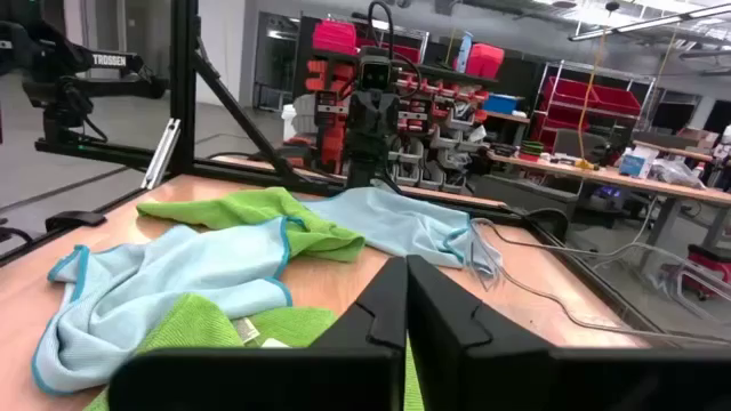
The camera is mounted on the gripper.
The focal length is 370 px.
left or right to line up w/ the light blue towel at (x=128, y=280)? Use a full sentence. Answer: To grasp the light blue towel at (x=128, y=280), the jaws have to slide left.
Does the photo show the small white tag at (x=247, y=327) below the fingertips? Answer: Yes.
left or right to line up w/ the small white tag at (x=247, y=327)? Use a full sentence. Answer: To grasp the small white tag at (x=247, y=327), the jaws have to slide left.
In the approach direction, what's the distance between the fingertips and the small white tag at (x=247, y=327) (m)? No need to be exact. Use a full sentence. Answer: Measured along the approach axis, the fingertips are short of the small white tag at (x=247, y=327) by 0.17 m.
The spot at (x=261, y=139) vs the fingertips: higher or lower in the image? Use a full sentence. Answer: The spot at (x=261, y=139) is higher in the image.
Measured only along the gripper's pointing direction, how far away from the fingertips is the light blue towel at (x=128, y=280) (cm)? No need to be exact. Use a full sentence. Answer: The remaining forward travel before the fingers are even with the light blue towel at (x=128, y=280) is 20 cm.
